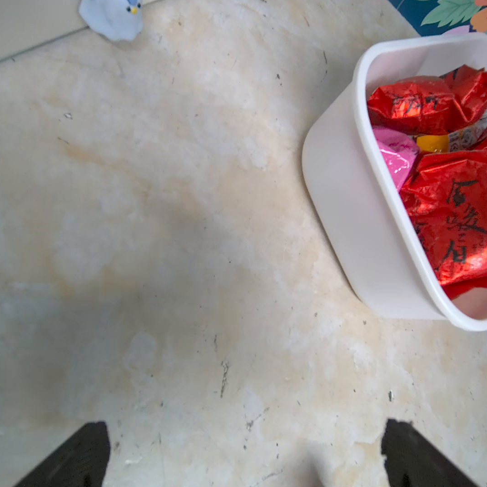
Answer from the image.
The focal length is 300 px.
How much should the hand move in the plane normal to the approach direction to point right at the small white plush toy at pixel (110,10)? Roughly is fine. left by 6 cm, then up by 12 cm
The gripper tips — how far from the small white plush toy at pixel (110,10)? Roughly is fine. 17 cm
